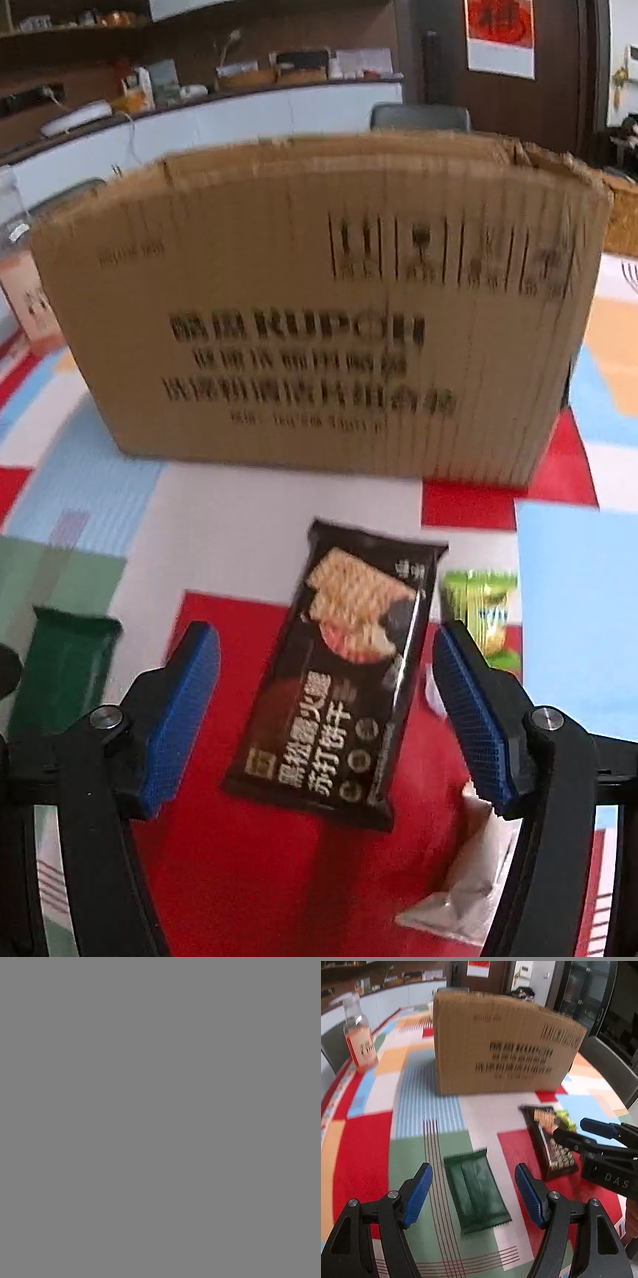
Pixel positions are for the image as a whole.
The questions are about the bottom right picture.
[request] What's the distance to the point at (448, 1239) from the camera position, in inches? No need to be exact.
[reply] 5 in.
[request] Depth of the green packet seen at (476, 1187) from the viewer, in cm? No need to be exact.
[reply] 15 cm.
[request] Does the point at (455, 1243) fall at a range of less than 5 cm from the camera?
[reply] No.
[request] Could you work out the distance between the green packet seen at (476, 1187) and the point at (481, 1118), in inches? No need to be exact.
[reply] 4 in.
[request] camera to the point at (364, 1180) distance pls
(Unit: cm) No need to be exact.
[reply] 13 cm.
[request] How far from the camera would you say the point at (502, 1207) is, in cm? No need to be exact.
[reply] 14 cm.
